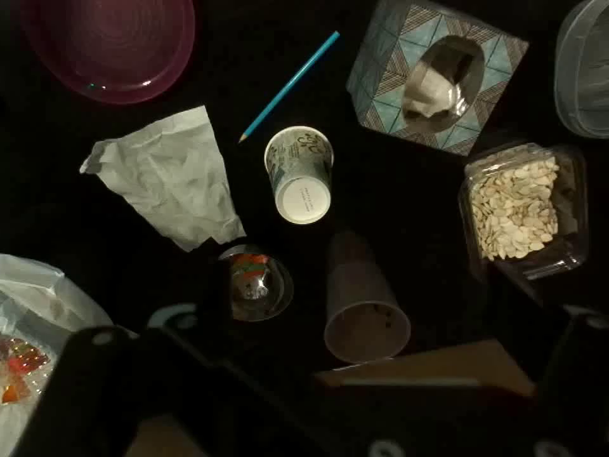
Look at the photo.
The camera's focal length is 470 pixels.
* **additional distance point (x=486, y=166) beyond point (x=76, y=396) (inches):** 20.3
* **additional distance point (x=285, y=268) beyond point (x=399, y=412) (inches):** 21.9
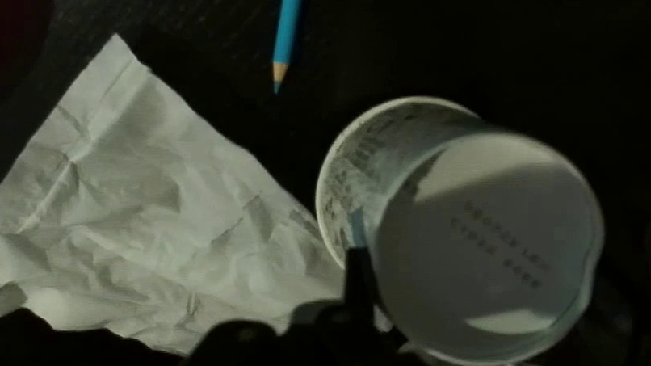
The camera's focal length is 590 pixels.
* **additional distance point (x=596, y=38) beyond point (x=514, y=263) (inches):** 3.2
